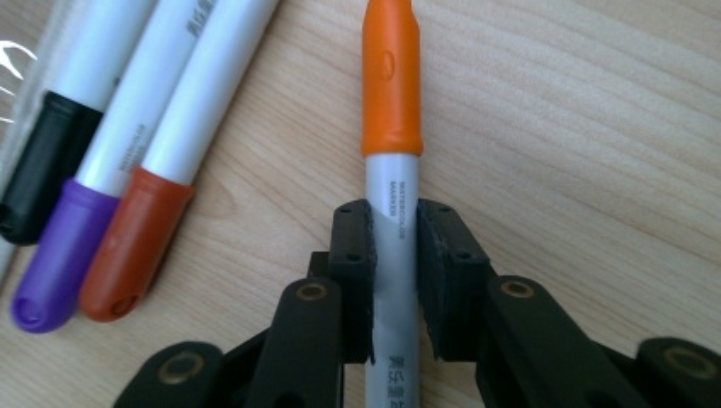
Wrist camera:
The estimated depth of the point at [276, 191] from the camera is 0.12 m.
Measured from the camera, the closer of the point at [361, 235] and the point at [655, 170] is the point at [361, 235].
The estimated depth of the point at [162, 153] from the camera is 0.11 m.
The depth of the point at [347, 50] is 0.12 m.
The estimated depth of the point at [67, 111] from the camera is 0.11 m.
The camera sees the point at [674, 68] at a depth of 0.11 m.
